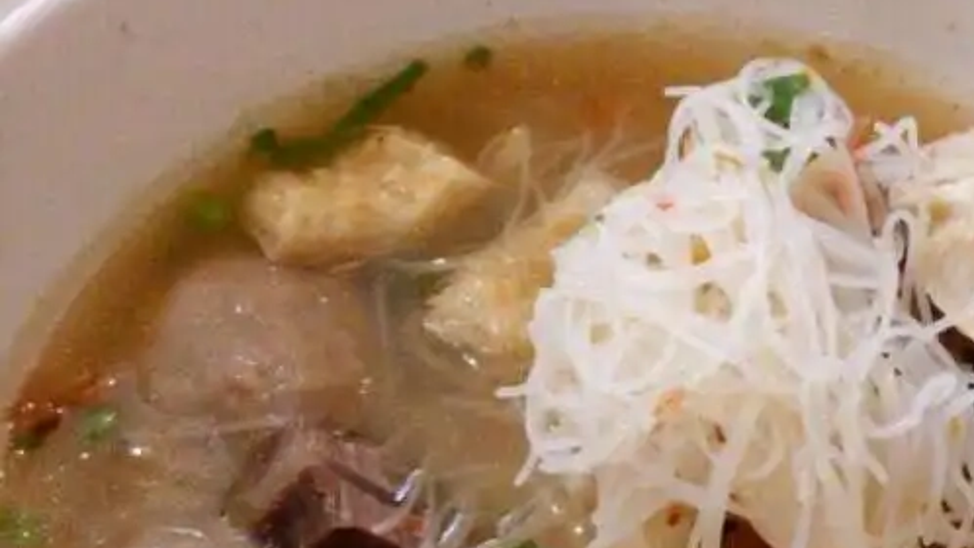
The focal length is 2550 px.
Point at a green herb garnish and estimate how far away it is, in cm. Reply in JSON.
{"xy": [339, 128], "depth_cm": 37.0}
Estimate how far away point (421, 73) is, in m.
0.374
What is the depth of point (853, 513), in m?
0.307
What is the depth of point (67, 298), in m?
0.350
